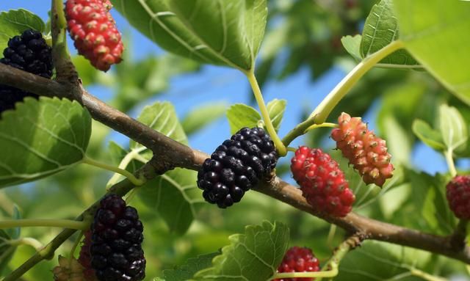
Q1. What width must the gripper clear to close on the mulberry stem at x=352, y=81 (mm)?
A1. 3

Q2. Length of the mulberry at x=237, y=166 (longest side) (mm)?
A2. 24

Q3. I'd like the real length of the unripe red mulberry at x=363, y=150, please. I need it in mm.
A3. 21

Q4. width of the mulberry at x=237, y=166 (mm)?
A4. 14

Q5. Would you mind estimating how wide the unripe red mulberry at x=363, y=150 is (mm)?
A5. 10

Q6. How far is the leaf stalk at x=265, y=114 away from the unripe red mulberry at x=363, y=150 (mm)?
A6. 28

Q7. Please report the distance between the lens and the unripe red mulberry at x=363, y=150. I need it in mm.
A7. 241

